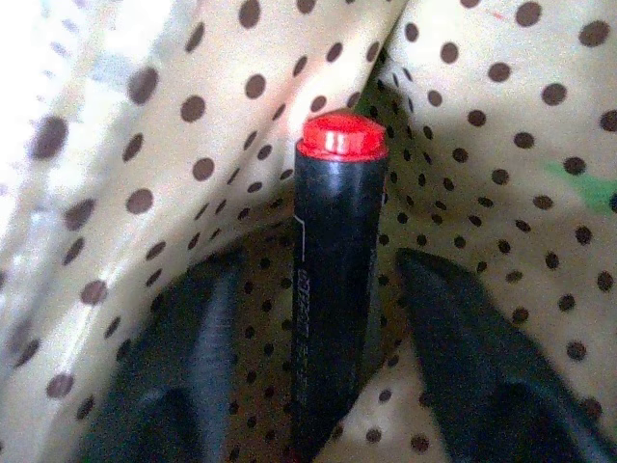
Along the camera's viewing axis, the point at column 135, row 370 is 64 millimeters out.
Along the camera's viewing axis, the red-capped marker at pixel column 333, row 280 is 94 millimeters out.
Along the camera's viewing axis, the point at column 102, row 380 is 71 millimeters out.
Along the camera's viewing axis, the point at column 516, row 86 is 84 millimeters out.
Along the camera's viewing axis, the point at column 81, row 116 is 55 millimeters out.
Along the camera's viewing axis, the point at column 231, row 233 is 102 millimeters out.
